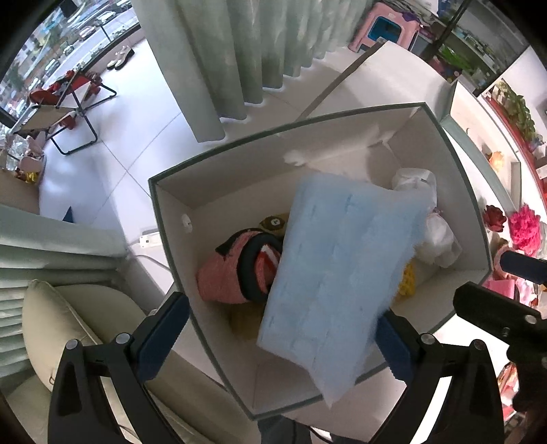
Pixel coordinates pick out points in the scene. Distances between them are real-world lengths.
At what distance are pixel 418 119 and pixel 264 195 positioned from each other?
0.196 metres

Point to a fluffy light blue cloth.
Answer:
(338, 277)

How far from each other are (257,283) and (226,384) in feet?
0.253

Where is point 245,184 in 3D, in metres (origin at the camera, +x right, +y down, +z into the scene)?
(-0.031, -0.050, 0.213)

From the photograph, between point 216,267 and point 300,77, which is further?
point 300,77

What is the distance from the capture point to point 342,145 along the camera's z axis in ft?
0.671

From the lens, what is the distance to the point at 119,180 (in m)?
0.771

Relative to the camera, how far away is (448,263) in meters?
0.175

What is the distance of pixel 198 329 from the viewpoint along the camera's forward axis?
0.390ft

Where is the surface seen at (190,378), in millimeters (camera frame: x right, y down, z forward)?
(-253, 436, 484)

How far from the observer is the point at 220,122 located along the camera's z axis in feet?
2.397

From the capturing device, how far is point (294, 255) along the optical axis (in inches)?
4.37

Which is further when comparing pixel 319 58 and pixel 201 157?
pixel 319 58

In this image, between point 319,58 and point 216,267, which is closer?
point 216,267

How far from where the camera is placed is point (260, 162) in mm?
176

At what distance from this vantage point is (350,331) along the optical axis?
0.296 feet

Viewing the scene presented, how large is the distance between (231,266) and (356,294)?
8.7cm

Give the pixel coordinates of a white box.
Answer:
[164, 219]

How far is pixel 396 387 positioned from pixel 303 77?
47.42 inches
